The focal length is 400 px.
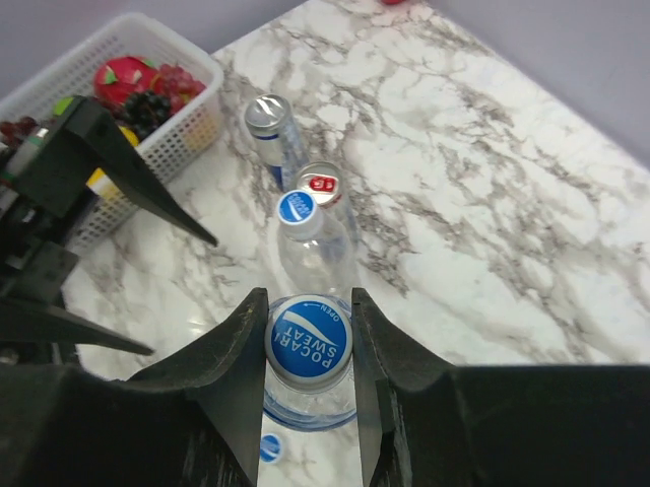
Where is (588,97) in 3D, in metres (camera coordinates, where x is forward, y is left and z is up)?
(0.501, -0.332, 0.188)

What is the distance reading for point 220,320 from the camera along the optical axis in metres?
0.481

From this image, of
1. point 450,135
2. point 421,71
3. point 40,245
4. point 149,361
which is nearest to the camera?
point 40,245

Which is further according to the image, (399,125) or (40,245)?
(399,125)

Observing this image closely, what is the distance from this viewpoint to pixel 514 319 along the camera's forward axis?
0.425m

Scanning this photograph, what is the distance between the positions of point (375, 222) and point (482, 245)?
0.130 meters

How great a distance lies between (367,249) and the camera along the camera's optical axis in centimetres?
48.9

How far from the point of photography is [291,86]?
628mm

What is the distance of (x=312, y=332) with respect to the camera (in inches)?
4.86

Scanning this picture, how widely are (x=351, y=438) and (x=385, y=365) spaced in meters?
0.366

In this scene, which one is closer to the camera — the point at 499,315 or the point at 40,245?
the point at 40,245

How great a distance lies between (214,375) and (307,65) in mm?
650

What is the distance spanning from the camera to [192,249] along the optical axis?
0.532 metres

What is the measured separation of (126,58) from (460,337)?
59.4 cm

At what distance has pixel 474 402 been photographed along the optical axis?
0.037 m

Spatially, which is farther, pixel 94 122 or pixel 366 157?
pixel 366 157

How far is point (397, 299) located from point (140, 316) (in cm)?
32.1

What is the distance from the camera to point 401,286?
46.1 centimetres

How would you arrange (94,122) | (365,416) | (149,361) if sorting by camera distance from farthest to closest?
(149,361) → (94,122) → (365,416)

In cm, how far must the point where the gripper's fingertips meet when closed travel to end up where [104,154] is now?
16.0

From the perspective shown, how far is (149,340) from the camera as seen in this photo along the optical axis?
48.6 centimetres

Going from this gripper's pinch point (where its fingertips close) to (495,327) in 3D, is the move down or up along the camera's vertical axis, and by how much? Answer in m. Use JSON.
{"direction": "down", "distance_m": 0.068}

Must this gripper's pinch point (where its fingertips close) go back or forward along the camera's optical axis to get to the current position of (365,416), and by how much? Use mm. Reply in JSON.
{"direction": "back", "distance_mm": 43}

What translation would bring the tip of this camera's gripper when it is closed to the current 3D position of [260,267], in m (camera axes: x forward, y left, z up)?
(0.354, 0.078, -0.008)

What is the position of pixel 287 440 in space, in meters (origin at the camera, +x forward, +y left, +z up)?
(0.412, 0.041, -0.203)

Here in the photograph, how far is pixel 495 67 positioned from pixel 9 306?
2.051ft

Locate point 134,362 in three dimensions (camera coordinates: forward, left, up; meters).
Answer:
(0.478, 0.233, -0.141)
